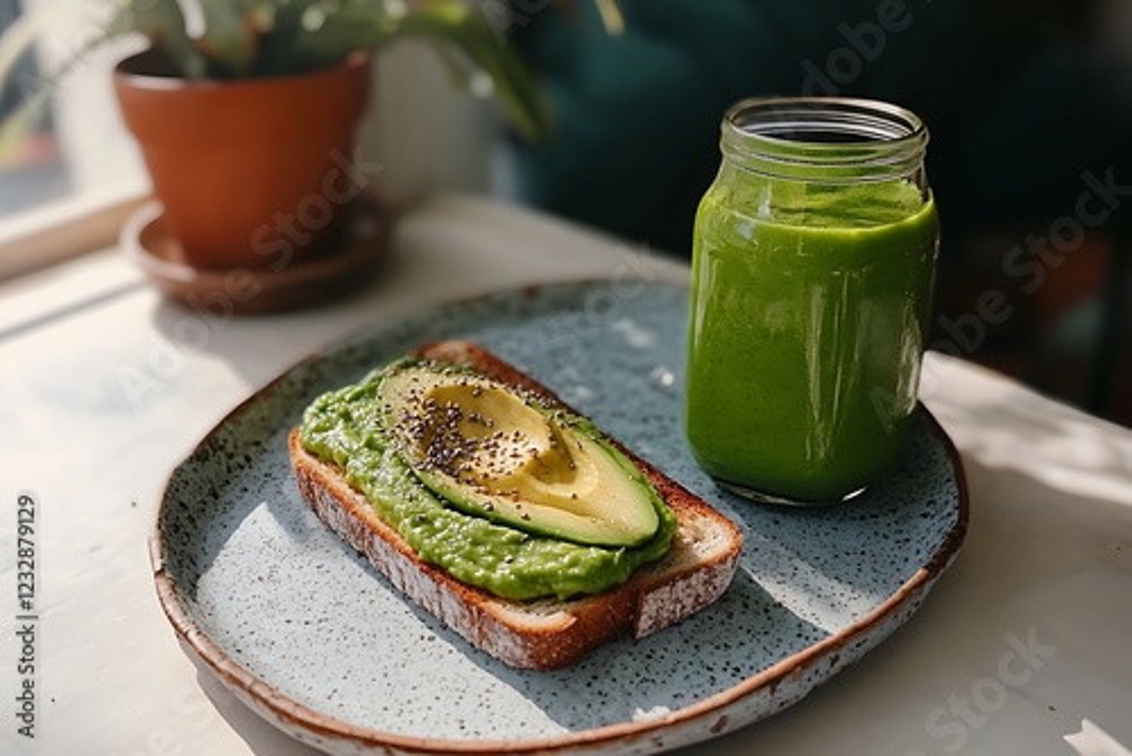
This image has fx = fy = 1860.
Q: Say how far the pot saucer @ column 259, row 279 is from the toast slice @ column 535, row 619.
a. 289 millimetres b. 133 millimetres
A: a.
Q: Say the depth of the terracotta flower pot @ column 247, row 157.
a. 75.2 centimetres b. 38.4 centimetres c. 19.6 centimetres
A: a.
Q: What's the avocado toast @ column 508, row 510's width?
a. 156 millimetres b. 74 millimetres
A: b.
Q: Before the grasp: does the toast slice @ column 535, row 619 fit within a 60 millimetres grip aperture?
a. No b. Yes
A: a.
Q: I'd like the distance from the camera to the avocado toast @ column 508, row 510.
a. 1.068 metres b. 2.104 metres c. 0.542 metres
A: c.
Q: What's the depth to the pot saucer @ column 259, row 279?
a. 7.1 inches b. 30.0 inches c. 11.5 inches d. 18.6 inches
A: b.
